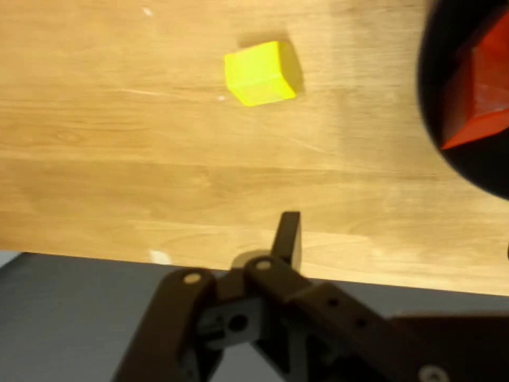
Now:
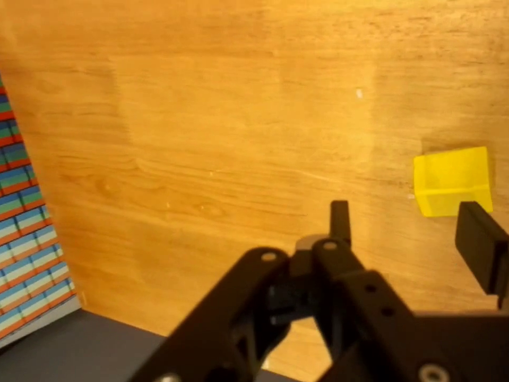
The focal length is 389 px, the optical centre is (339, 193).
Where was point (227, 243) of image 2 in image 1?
[96, 164]
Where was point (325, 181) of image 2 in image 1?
[151, 96]
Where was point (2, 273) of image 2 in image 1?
out of view
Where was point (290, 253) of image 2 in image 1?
[148, 163]
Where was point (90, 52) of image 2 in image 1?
out of view
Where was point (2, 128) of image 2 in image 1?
out of view
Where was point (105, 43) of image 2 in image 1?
out of view
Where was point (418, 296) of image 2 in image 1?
[257, 179]
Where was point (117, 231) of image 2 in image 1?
out of view
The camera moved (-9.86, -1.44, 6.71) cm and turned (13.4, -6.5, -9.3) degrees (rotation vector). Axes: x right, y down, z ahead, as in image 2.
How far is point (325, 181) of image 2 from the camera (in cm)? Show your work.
Same point in image 1: (151, 96)
Lens distortion: small
Corrected for the turn = (151, 96) rotated by (-13.4, 6.5, 9.3) degrees = (218, 168)
Shift in x = 218 − 325 = -107 px
Pixels from centre = 218 − 339 = -121 px
Depth = (focal length × move right − pixels from centre × move ahead) / shift = (389 × (-9.86) − (-121) × 6.71) / (-107) = (-3835.54 − (-811.91)) / (-107) = -3023.63 / (-107) = 28.3 cm
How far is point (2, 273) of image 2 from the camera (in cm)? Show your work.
Same point in image 1: out of view, so can't triangulate
Depth ≈ 65.1 cm
